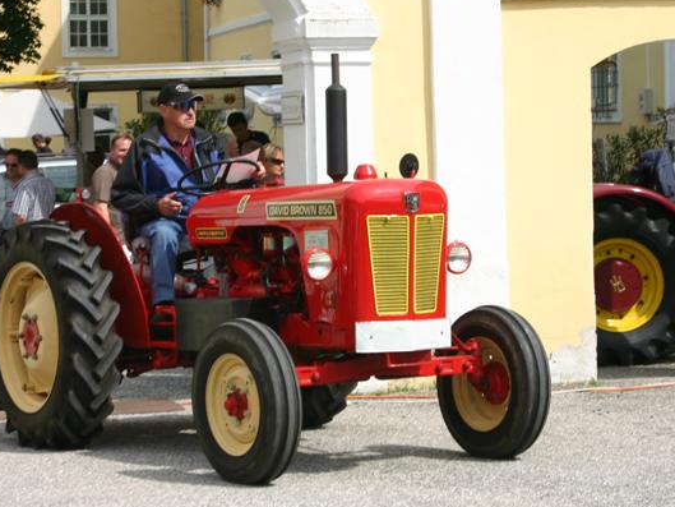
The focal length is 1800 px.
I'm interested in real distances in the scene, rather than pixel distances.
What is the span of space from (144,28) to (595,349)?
115 feet

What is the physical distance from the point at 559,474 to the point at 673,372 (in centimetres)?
457

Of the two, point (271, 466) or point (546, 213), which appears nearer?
point (271, 466)

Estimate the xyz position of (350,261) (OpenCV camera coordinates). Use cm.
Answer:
(6, 4, 842)

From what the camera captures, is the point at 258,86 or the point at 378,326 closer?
the point at 378,326

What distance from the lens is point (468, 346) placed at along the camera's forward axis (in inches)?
350

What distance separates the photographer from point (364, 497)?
25.8 feet

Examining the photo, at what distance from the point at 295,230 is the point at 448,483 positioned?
1.43 metres

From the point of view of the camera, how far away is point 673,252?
13132mm

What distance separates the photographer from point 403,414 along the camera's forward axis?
427 inches

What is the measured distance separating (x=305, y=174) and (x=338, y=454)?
3.11 m

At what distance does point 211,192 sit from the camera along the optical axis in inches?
381

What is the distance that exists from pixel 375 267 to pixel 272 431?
3.18 ft

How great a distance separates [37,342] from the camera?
9.77 metres

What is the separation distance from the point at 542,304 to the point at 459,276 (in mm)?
666

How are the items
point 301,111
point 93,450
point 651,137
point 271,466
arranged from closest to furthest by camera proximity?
point 271,466 < point 93,450 < point 301,111 < point 651,137

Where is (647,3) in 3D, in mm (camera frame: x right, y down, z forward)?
(2091, -1687, 12116)

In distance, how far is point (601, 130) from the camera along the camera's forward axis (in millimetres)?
26400

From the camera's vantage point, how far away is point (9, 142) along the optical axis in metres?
44.4

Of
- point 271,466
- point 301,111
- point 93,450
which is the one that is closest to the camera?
point 271,466

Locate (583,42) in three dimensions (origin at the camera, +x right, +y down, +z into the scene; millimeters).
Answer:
(1663, -1422, 12134)

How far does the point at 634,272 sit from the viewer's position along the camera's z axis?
13274mm

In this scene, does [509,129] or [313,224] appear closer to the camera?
[313,224]
